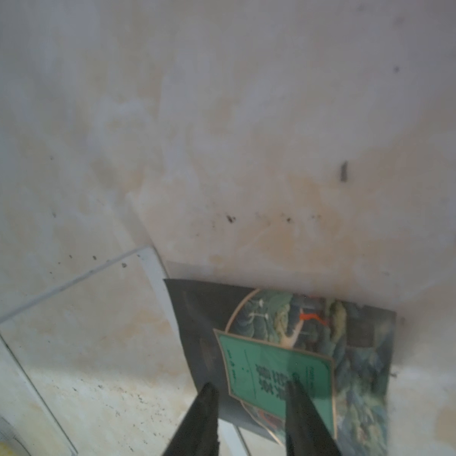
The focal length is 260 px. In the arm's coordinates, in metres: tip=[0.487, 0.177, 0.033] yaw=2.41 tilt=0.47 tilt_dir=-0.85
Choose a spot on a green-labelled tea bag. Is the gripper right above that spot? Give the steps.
Green-labelled tea bag: at (308, 347)
Going straight down, the gripper lands at: (270, 359)
Error right in the image ≈ 0.015 m
Error up in the image ≈ 0.012 m
Image right, in the arm's axes = (cos(yaw), sin(yaw)) = (cos(2.41), sin(2.41)) = (-0.744, 0.668)
Image up, in the arm's axes = (-sin(yaw), cos(yaw)) = (-0.668, -0.744)
Move = error right × image right + error up × image up = 0.015 × (-0.744, 0.668) + 0.012 × (-0.668, -0.744) = (-0.019, 0.001) m
Target = tip + move = (0.487, 0.177) + (-0.019, 0.001) = (0.468, 0.178) m
Distance to move = √((-0.019)² + 0.001²) = 0.019 m
Lined up (within 0.02 m)? 0.019 < 0.02, so yes
